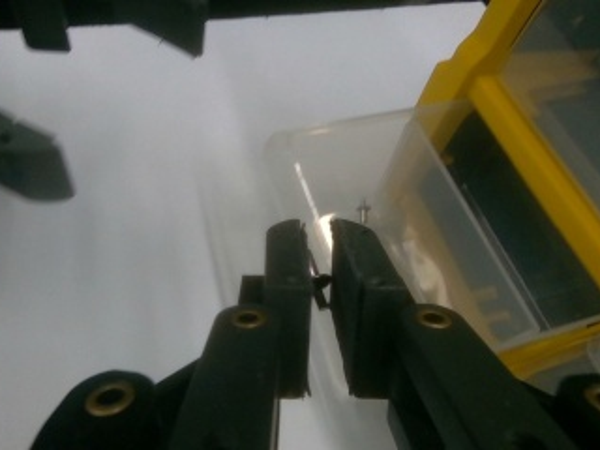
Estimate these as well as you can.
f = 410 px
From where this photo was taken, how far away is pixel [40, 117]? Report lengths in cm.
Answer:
30.2
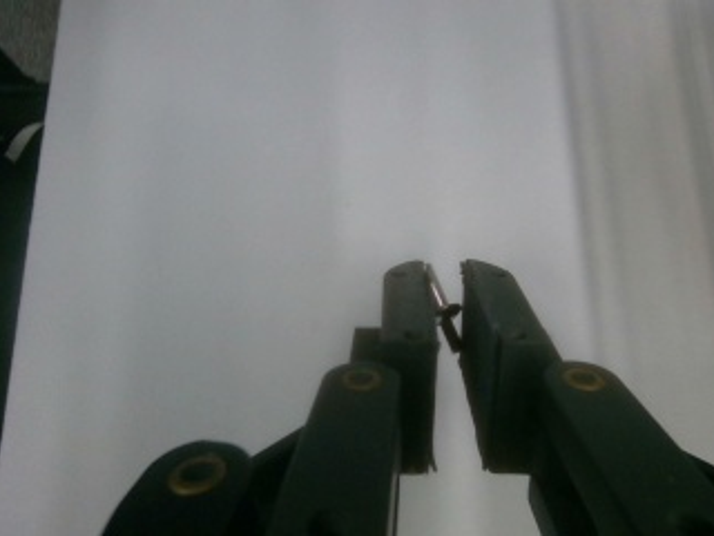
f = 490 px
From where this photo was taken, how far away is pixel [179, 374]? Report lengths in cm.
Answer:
13.6
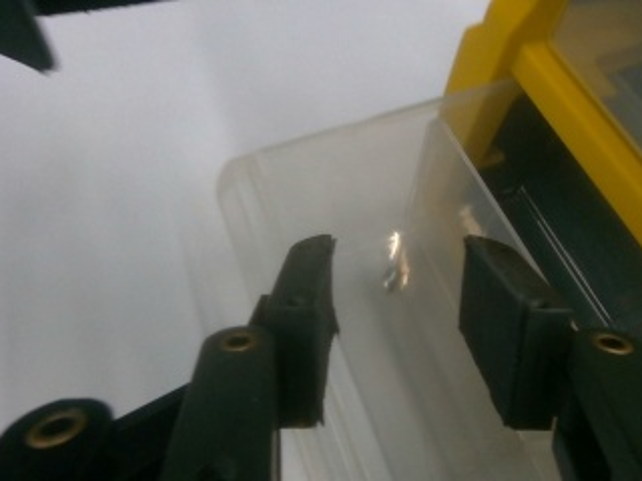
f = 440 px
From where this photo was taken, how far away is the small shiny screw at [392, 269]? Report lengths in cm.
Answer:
23.0
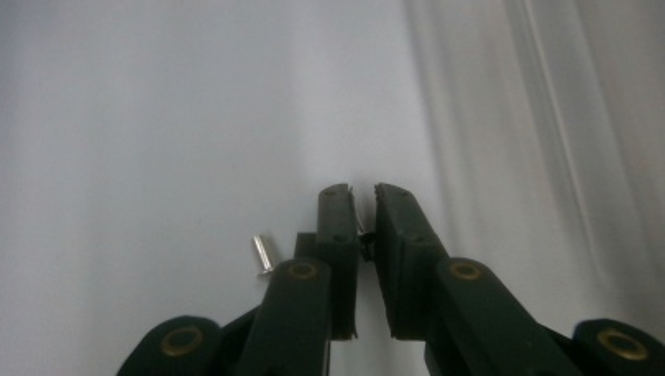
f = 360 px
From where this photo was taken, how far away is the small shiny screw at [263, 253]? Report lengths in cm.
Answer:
11.2
